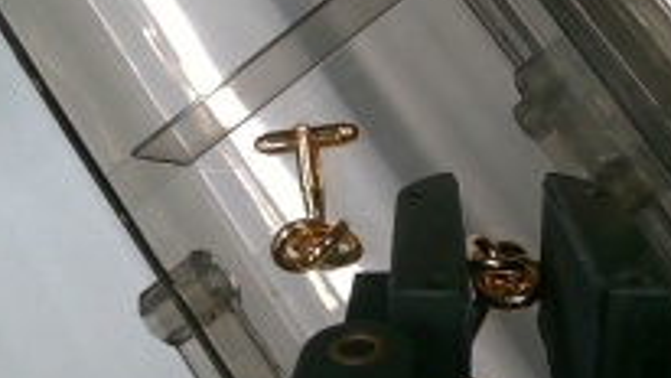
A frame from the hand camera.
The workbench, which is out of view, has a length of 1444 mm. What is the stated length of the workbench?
The stated length of the workbench is 1444 mm.
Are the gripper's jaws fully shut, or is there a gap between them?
There is a gap between them.
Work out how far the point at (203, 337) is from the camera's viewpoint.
10.9 centimetres
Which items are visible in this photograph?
The photograph shows two knot-shaped metal cufflinks, a transparent plastic container with a divider, and a pair of gripper jaws.
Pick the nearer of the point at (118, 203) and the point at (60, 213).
The point at (118, 203)
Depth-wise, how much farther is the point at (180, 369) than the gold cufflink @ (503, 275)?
11.5 centimetres
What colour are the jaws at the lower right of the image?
The jaws are black.
